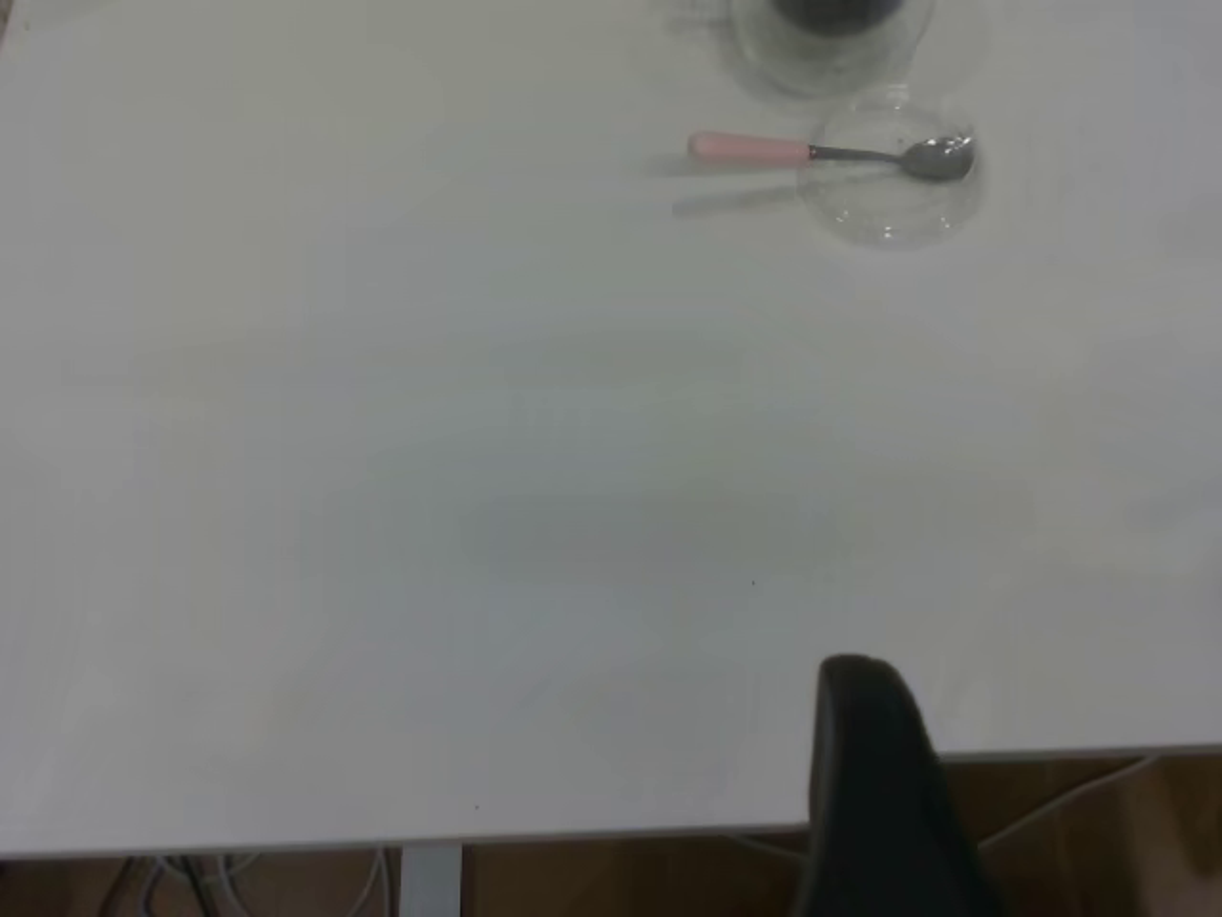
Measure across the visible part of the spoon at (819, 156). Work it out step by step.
Real size ≈ 13.7 cm
Opposite edges: (690, 154), (972, 159)
Size in pixels = √((972 − 690)² + (159 − 154)²) = 282 px
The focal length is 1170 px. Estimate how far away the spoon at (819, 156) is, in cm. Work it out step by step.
Depth = focal length × real size ÷ size in pixels = 1170 × 13.7 ÷ 282 = 56.8 cm
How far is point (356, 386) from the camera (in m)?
0.528
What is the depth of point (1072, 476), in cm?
50.1
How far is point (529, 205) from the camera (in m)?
0.569
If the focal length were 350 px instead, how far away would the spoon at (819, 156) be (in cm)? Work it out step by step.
Depth = focal length × real size ÷ size in pixels = 350 × 13.7 ÷ 282 = 17.0 cm
